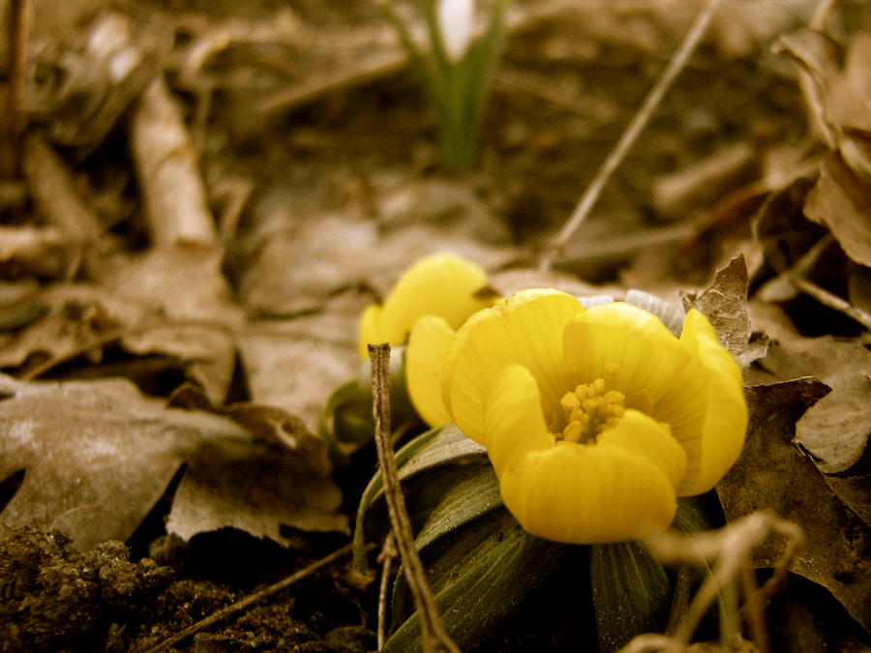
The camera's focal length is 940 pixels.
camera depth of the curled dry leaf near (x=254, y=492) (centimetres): 10.5
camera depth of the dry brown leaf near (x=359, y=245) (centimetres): 15.8
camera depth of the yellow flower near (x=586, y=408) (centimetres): 8.7
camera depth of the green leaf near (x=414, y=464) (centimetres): 9.3
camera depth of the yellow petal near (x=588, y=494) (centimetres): 7.8
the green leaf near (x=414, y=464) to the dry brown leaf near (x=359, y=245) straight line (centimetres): 7.1
